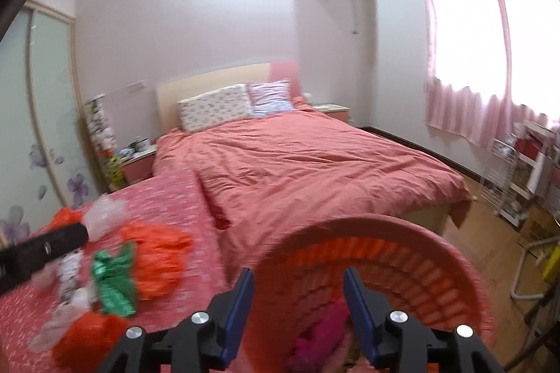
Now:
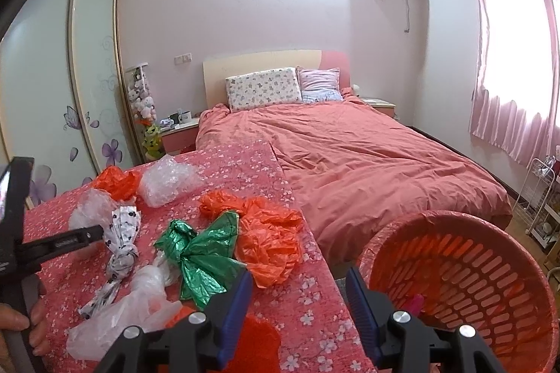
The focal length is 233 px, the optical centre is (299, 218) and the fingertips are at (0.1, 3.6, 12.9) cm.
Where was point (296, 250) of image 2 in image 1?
[178, 268]
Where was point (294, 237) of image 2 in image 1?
[178, 257]
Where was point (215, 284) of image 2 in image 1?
[119, 298]
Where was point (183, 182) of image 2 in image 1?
[113, 217]
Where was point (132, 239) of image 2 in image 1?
[76, 270]
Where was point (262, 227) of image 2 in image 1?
[151, 252]
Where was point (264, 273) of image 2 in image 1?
[147, 288]
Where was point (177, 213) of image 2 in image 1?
[108, 244]
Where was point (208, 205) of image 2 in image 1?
[125, 236]
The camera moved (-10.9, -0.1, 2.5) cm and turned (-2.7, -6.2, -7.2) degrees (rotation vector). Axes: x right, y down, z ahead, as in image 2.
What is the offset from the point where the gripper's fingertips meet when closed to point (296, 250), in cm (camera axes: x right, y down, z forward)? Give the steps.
Same point in image 1: (178, 268)
Lens distortion: too large to triangulate
Depth by eye ≈ 21.6 cm
Right of the camera = (x - centre x) · depth / focal length = (296 - 299) · 21.6 / 233 = -0.3 cm
Down from the camera = (y - centre y) · depth / focal length = (250 - 218) · 21.6 / 233 = 3.0 cm
From the fingertips = (right, down, depth) - fingertips = (-0.3, 3.0, 21.6) - (0.1, 3.6, 12.9) = (-0.4, -0.6, 8.7) cm
If I closed now, would that point be between the fingertips? no
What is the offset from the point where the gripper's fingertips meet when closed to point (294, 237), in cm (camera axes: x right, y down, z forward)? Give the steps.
Same point in image 1: (178, 257)
Lens distortion: too large to triangulate
Depth by eye ≈ 23.2 cm
Right of the camera = (x - centre x) · depth / focal length = (294 - 299) · 23.2 / 233 = -0.5 cm
Down from the camera = (y - centre y) · depth / focal length = (237 - 218) · 23.2 / 233 = 1.9 cm
From the fingertips = (right, down, depth) - fingertips = (-0.5, 1.9, 23.2) - (0.1, 3.6, 12.9) = (-0.6, -1.7, 10.3) cm
If I closed now, would that point be between the fingertips? no
